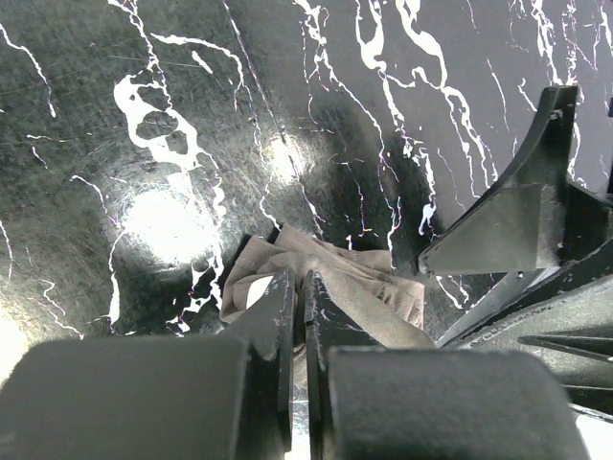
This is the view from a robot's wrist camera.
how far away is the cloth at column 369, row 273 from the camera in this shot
19.9cm.

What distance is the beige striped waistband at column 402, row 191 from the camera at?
Not in the image.

